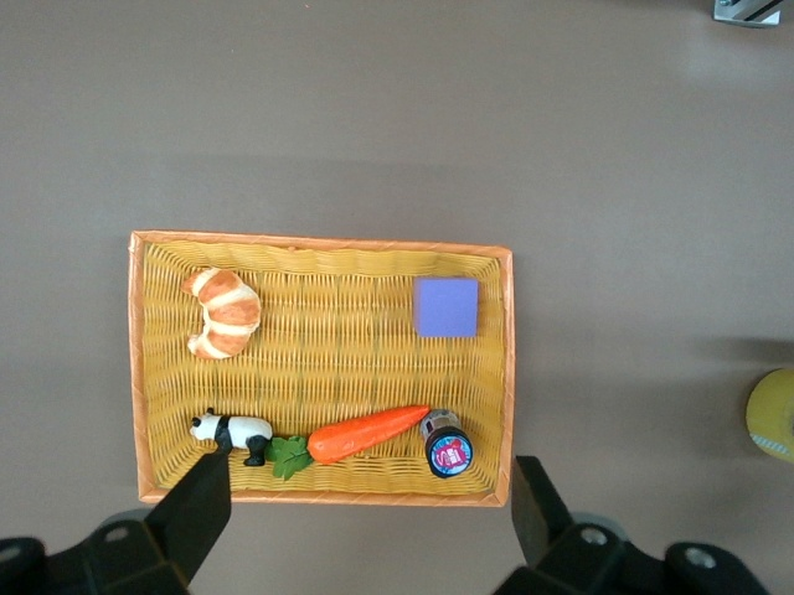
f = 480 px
If this photo were rotated a quarter turn clockwise, would the purple cube at <444, 300> end up below or above the croissant? -> below
For an observer opposite the camera and looking at it, does the croissant appear to the right of the purple cube at <444, 300>? -> yes
If the small bottle at <448, 445> slid steadily leftward across the picture while the toy panda stayed put, would their side-to-side gap shrink at first? -> yes
A scan reads the image's pixels row by row starting from the bottom. Which does it reach first, the purple cube at <444, 300> or the small bottle at <448, 445>? -> the small bottle
